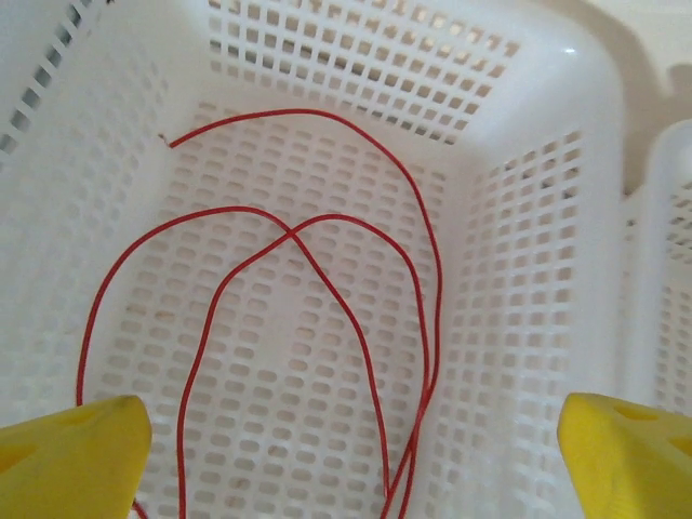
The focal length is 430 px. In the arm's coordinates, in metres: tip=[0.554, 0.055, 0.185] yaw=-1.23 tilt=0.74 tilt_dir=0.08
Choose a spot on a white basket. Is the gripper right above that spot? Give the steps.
White basket: pixel (491, 96)
Where the gripper would land: (291, 391)
Gap right in the picture ≈ 0.105 m
Gap up in the picture ≈ 0.162 m
Picture right, in the arm's axes = (cos(yaw), sin(yaw)) = (cos(-1.23), sin(-1.23)) = (0.334, -0.942)
Picture up, in the arm's axes = (-sin(yaw), cos(yaw)) = (0.942, 0.334)
Move = gap right * picture right + gap up * picture up = 0.105 * (0.334, -0.942) + 0.162 * (0.942, 0.334) = (0.188, -0.045) m
New position = tip + move = (0.554, 0.055) + (0.188, -0.045) = (0.742, 0.010) m
Length of the move = sqrt(0.188^2 + (-0.045)^2) = 0.193 m
Lined up (within 0.02 m)? 0.193 >= 0.02, so no
